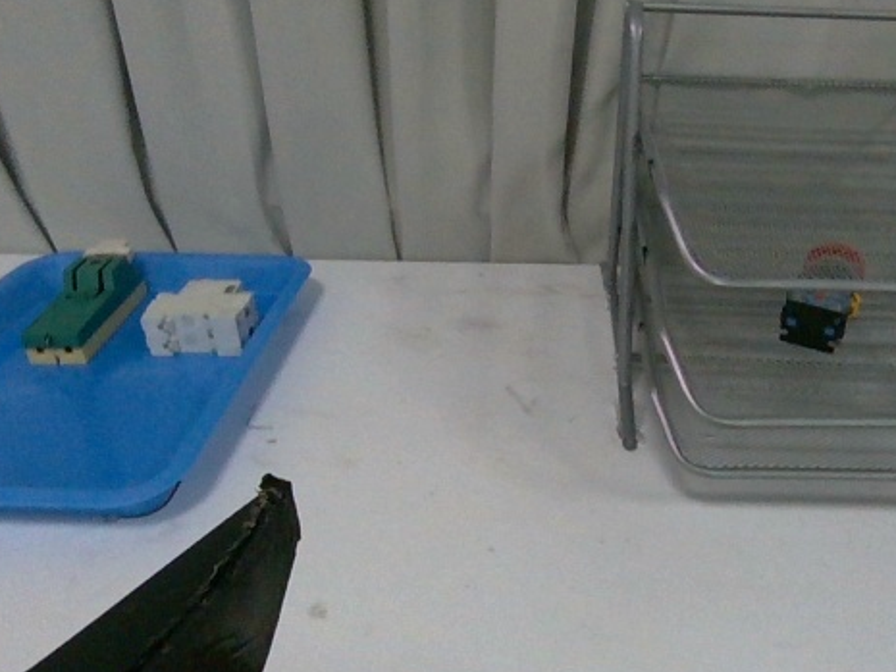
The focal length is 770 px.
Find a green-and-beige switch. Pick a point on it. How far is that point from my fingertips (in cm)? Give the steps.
Where the fingertips would meet: at (592, 498), depth ≈ 10.2 cm
Green-and-beige switch: at (83, 303), depth ≈ 61.4 cm
Ahead = object depth - fingertip depth = 61.4 - 10.2 = 51.2 cm
Right of the fingertips ≈ -36.4 cm
Down from the fingertips ≈ -4.8 cm
Total distance = √(ahead² + right² + down²) = √(51.2² + (-36.4)² + (-4.8)²) = 63.0 cm
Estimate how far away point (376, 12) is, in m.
0.62
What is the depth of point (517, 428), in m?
0.53
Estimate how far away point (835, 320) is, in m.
0.58
